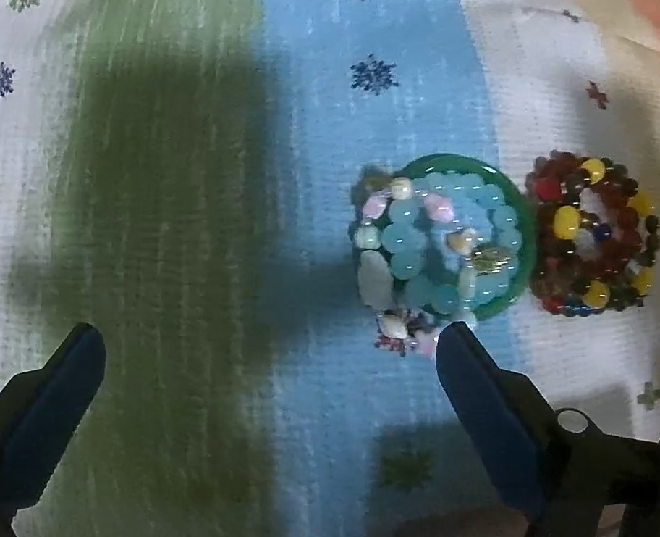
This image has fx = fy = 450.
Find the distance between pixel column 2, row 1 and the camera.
Roughly 166 millimetres.

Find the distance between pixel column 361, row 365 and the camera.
Roughly 170 millimetres.

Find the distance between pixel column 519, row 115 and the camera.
Roughly 204 millimetres.

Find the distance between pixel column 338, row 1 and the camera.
Roughly 202 millimetres.

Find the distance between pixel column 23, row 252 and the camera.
Roughly 150 millimetres.

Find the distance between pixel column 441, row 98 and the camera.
Roughly 199 millimetres.

